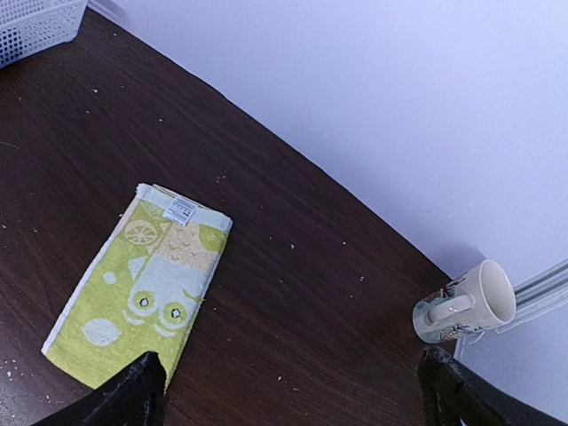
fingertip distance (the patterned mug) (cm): 31.3
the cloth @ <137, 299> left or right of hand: left
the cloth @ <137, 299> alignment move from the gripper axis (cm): left: 15.8, down: 10.7
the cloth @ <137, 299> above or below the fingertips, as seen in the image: above
